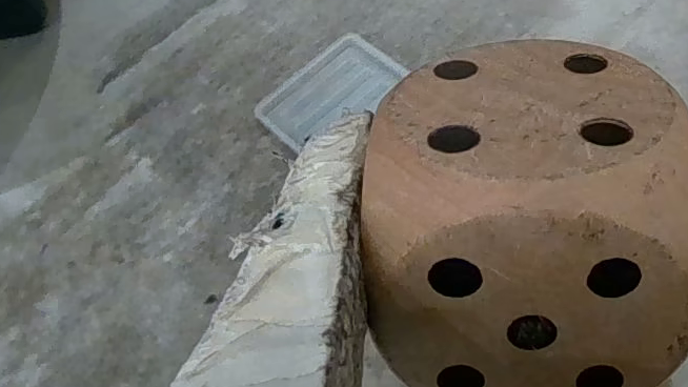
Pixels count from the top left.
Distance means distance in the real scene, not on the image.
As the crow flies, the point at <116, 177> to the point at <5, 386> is 28cm.
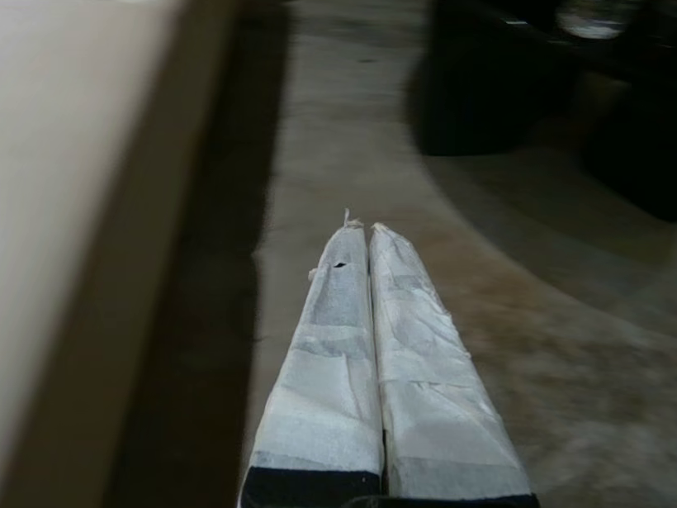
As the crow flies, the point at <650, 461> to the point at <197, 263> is 75cm.
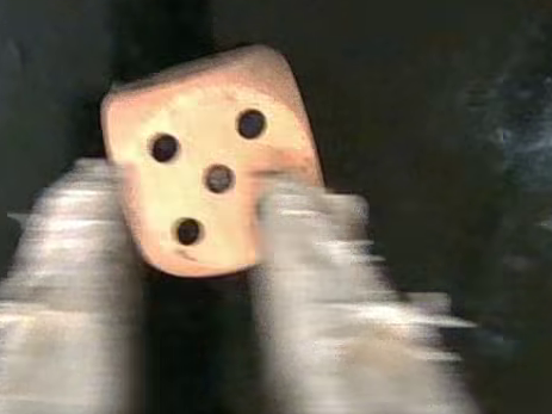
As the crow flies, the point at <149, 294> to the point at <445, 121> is 10cm.
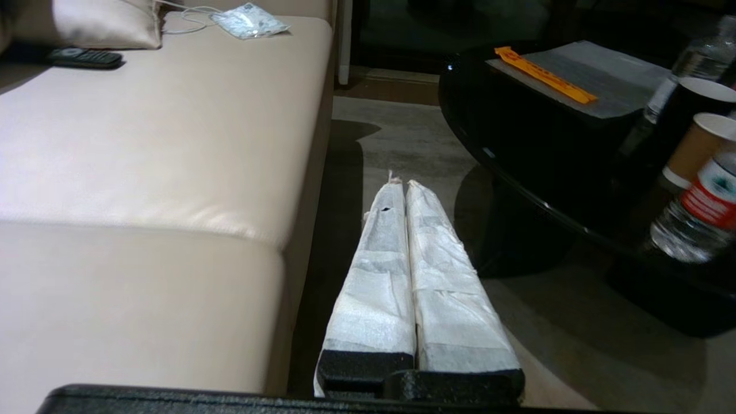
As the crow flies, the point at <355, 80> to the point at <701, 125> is 146cm.
